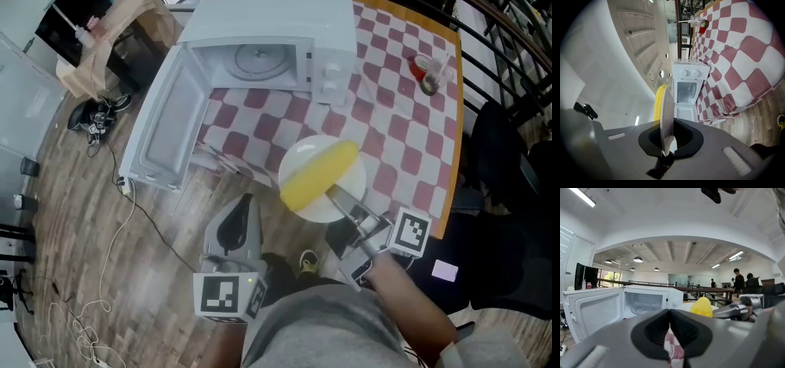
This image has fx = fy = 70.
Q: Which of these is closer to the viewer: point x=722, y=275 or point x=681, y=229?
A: Point x=681, y=229 is nearer the lens.
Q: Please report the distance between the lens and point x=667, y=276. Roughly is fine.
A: Point x=667, y=276 sits about 15 ft away.
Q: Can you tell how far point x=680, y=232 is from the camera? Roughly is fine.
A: About 4 ft from the camera.
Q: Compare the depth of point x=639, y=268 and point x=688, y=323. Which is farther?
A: Farther: point x=639, y=268
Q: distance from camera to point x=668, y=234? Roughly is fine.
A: The depth is 4 ft.
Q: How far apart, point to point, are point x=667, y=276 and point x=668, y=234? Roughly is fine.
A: The distance is about 11 ft.
